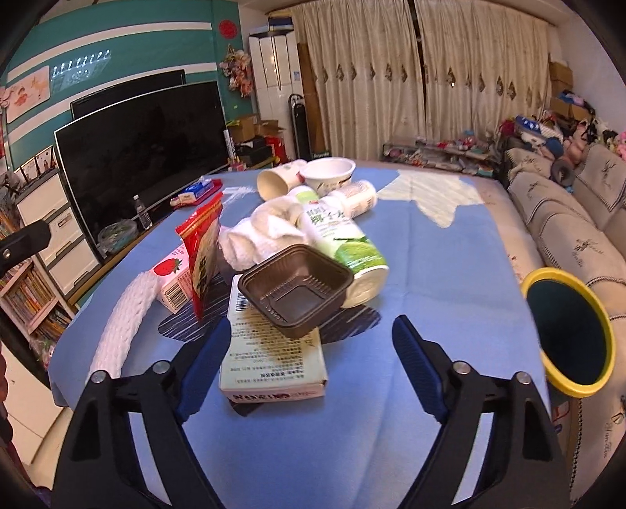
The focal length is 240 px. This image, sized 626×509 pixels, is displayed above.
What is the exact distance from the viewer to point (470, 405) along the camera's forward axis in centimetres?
4.8

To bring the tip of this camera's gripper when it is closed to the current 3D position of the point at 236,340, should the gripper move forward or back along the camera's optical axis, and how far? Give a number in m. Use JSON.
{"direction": "forward", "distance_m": 0.040}

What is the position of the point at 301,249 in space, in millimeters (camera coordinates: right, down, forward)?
(-8, -6, 210)

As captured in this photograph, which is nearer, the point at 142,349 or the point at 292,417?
the point at 292,417

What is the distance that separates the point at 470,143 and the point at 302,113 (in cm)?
182.3

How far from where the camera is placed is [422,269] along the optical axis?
24.9cm

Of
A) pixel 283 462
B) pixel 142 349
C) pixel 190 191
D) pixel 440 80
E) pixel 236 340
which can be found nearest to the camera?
pixel 283 462

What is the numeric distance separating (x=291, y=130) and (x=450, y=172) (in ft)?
5.617

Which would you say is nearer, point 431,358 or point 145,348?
point 431,358

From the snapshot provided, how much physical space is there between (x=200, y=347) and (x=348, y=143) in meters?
3.002

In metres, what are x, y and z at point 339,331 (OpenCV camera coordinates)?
(0.025, 0.066, 0.202)

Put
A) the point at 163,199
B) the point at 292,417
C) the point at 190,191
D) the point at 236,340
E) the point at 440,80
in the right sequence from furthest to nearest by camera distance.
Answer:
the point at 440,80 → the point at 163,199 → the point at 190,191 → the point at 236,340 → the point at 292,417

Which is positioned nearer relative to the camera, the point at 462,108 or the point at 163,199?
the point at 163,199

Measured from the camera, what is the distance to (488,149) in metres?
1.841

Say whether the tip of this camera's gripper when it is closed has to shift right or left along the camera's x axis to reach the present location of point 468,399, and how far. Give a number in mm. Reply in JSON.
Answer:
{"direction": "right", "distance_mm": 46}

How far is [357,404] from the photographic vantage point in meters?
0.148

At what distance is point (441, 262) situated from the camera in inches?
9.98

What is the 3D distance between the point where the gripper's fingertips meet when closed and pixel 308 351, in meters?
0.040

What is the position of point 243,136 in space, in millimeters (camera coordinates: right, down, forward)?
(-614, -1100, 1957)

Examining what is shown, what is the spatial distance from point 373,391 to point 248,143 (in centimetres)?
224.8

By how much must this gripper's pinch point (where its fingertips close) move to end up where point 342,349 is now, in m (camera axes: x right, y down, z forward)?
(0.025, 0.041, 0.058)

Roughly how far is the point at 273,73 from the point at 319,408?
2826 mm

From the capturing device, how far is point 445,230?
30.3cm

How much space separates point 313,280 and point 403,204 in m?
0.240

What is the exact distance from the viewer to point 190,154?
168.8 centimetres

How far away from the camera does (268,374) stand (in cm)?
14.5

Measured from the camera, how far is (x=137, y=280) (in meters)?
0.204
